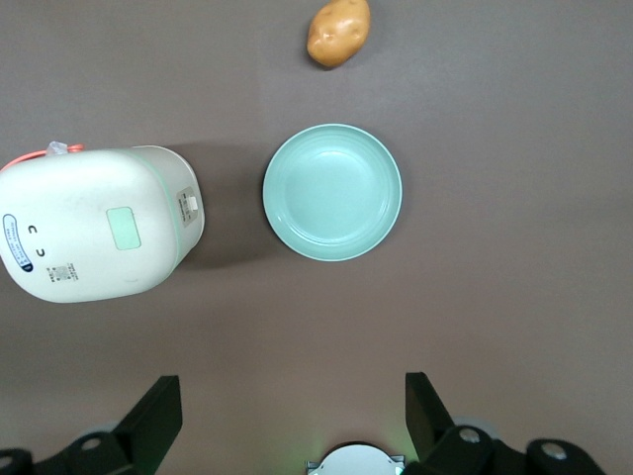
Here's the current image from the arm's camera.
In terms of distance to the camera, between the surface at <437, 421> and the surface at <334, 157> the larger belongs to the surface at <334, 157>.
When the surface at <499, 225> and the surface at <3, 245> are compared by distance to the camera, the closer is the surface at <3, 245>.
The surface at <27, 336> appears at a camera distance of 25 in.
